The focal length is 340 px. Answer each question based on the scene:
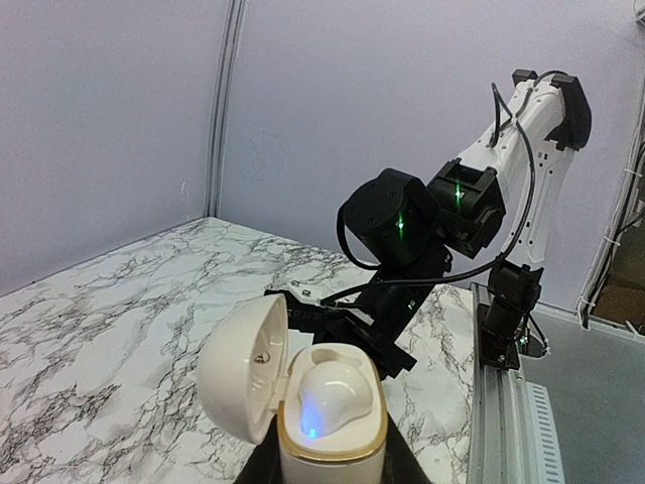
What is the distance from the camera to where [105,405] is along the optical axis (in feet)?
0.933

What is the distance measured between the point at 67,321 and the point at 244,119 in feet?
2.170

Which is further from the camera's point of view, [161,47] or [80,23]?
[161,47]

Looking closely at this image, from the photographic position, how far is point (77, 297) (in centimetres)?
44.2

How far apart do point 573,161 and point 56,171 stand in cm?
102.6

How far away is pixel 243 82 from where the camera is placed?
0.816m

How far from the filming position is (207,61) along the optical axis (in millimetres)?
747

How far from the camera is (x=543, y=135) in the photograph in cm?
33.6

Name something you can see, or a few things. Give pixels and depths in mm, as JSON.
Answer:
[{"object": "white case", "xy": [328, 403], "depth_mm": 61}]

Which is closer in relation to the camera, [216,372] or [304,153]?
[216,372]

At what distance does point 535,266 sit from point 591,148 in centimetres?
36.0

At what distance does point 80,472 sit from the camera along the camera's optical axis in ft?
0.673

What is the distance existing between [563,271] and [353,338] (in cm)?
63.0

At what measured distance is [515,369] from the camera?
45.3 centimetres

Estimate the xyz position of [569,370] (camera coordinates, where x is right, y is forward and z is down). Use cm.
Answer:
(41.3, 45.7, 20.8)

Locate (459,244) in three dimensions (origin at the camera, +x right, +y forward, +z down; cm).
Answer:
(12.1, 30.2, -0.4)

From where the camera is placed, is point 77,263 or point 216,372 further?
point 77,263

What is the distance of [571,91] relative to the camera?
314 mm
